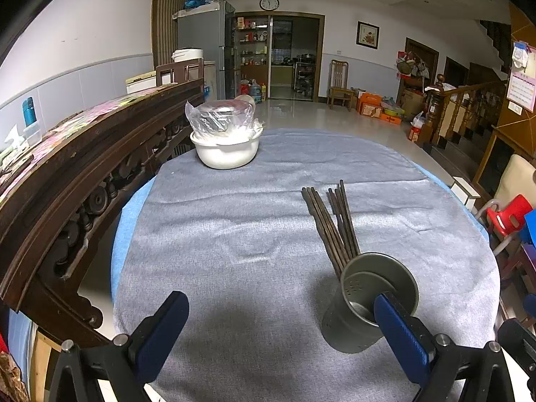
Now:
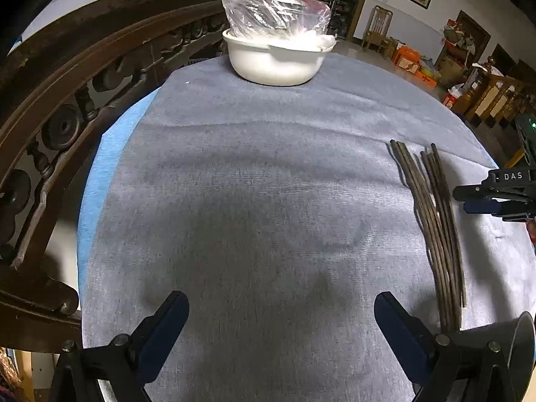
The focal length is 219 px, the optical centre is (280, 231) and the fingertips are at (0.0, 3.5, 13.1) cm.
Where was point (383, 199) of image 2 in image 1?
[290, 226]
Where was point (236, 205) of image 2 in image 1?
[202, 241]
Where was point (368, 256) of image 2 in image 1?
[276, 258]
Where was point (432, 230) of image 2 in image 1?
[329, 237]
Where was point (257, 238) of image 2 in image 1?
[213, 257]
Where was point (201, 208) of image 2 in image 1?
[184, 245]
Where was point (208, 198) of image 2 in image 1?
[187, 239]
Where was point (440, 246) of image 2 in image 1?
[337, 245]
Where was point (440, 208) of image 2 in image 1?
[340, 222]
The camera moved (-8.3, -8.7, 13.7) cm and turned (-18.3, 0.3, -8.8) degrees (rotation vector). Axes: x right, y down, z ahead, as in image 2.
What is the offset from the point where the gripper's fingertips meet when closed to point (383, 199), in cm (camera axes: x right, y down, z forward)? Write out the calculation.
Match in image 1: (290, 226)
Lens distortion: too large to triangulate
Depth ≈ 21.4 cm
Right of the camera ≈ 11.0 cm
Down from the camera ≈ -3.4 cm
Offset = (right, down, depth) - fingertips = (11.0, -3.4, 21.4) - (0.0, 3.5, 13.1) = (11.0, -6.9, 8.3) cm
Between the fingers? no
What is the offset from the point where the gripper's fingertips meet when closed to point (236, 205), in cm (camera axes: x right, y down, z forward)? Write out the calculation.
Match in image 1: (202, 241)
Lens distortion: small
Without the rotation = (202, 241) rotated by (18.3, -0.3, 8.8) degrees = (202, 157)
Shift in y = 157 - 205 = -48 px
Pixels from centre = 157 - 231 = -74 px
Depth = (focal length × move down - pixels from centre × move ahead) / shift = (219 × (-8.7) - (-74) × 13.7) / (-48) = (-1905.3 - (-1013.8)) / (-48) = -891.5 / (-48) = 18.6 cm
Right of the camera = (x - centre x) × depth / focal length = (236 - 280) × 18.6 / 219 = -3.7 cm
Down from the camera = (y - centre y) × depth / focal length = (205 - 231) × 18.6 / 219 = -2.2 cm
Offset = (right, down, depth) - fingertips = (-3.7, -2.2, 18.6) - (0.0, 3.5, 13.1) = (-3.7, -5.7, 5.5) cm
Between the fingers? no
